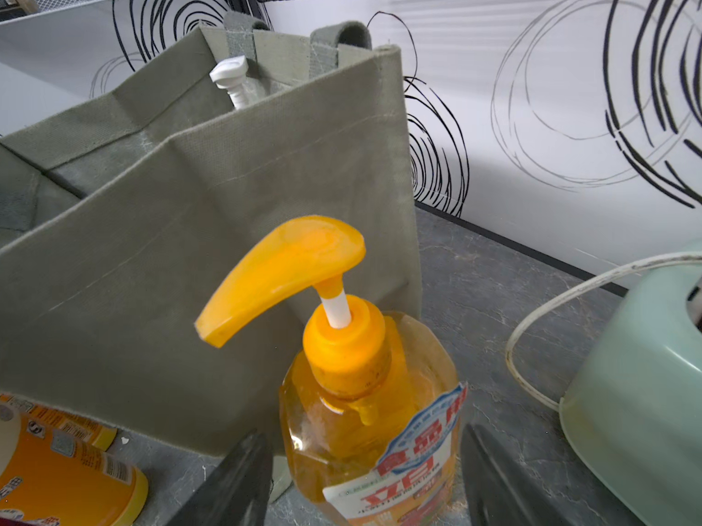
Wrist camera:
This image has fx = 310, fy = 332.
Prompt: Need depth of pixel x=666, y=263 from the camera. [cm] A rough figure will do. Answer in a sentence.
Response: The distance between the lens and pixel x=666, y=263 is 18 centimeters.

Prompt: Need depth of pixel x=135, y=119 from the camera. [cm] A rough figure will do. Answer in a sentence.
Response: The distance between the lens and pixel x=135, y=119 is 26 centimeters.

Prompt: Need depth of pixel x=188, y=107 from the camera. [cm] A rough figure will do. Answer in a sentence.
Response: The distance between the lens and pixel x=188, y=107 is 28 centimeters.

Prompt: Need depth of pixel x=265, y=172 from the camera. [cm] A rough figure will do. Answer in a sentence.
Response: The distance between the lens and pixel x=265, y=172 is 16 centimeters.

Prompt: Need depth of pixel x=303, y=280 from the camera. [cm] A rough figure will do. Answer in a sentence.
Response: The distance between the lens and pixel x=303, y=280 is 9 centimeters.

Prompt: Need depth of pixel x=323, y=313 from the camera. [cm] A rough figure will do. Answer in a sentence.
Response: The distance between the lens and pixel x=323, y=313 is 12 centimeters.

